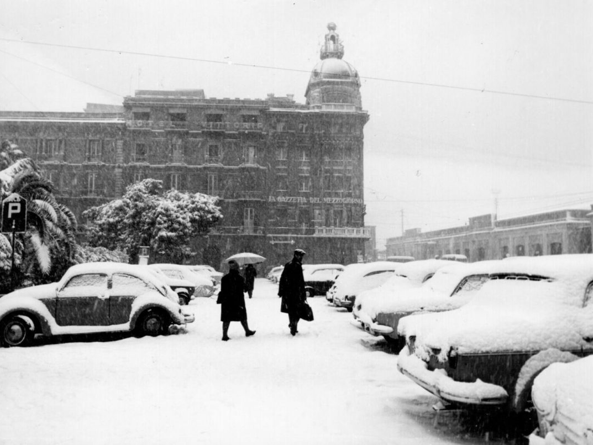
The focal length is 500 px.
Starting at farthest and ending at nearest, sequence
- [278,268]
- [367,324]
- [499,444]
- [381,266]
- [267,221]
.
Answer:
[267,221]
[278,268]
[381,266]
[367,324]
[499,444]

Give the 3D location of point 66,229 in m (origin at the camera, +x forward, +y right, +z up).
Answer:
(19.23, -8.94, -0.28)

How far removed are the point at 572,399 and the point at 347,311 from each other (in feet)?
40.5

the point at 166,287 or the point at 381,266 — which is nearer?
the point at 166,287

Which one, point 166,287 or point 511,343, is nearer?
point 511,343

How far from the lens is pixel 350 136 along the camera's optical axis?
4798 cm

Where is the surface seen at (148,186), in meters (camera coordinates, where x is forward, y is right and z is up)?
(37.14, -11.03, 2.73)

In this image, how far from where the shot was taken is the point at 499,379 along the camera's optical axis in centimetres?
452

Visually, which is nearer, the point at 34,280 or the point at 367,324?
the point at 367,324

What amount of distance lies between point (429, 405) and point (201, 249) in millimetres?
40837

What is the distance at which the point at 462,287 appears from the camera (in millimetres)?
8835

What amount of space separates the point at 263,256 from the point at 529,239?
23113 millimetres

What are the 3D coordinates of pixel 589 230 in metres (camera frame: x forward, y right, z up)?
(36.94, 21.53, -0.61)

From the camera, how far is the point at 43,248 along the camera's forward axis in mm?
17807

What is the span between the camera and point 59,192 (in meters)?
44.7

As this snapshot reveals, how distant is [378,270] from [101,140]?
3877 centimetres

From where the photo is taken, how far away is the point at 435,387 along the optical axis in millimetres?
4638

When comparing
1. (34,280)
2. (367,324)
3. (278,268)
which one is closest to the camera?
(367,324)

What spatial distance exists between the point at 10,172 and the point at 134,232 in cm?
1779

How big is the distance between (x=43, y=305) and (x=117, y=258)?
19.6m

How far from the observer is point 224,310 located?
9.60 meters

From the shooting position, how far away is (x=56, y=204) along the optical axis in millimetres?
19040

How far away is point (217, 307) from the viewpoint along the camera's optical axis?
16.1 metres
